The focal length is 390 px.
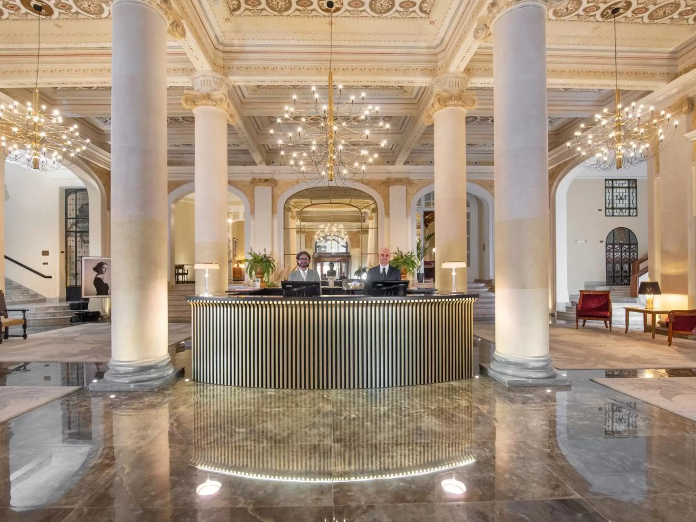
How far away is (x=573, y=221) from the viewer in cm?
1839

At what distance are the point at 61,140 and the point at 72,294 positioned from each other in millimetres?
7523

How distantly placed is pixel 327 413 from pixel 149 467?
1697 millimetres

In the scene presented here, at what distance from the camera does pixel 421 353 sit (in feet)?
16.5

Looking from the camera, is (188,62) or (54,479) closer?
(54,479)

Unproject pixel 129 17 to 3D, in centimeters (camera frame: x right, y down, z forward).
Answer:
(-272, -303, 481)

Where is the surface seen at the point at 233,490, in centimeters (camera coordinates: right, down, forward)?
(-73, 146, 248)

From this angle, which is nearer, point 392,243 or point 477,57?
point 477,57

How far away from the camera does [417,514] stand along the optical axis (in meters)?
2.27

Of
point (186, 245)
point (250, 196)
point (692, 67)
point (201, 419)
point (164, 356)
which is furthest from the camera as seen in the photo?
point (186, 245)

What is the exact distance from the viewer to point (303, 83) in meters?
8.17

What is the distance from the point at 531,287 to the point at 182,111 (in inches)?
376

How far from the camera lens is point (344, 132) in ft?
36.9

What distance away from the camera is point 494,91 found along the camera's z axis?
17.3 ft

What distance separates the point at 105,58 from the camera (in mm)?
7730

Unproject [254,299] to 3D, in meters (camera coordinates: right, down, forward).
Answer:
(-1.16, 0.48, 4.84)

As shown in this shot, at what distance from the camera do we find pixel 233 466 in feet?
9.19

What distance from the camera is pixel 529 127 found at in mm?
5030

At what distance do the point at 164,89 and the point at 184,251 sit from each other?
16.8 metres

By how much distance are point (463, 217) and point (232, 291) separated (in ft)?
16.2

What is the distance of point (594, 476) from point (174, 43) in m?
8.63

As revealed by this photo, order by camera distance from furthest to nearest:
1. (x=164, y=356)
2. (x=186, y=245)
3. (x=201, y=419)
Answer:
(x=186, y=245), (x=164, y=356), (x=201, y=419)

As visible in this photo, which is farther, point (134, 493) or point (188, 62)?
point (188, 62)
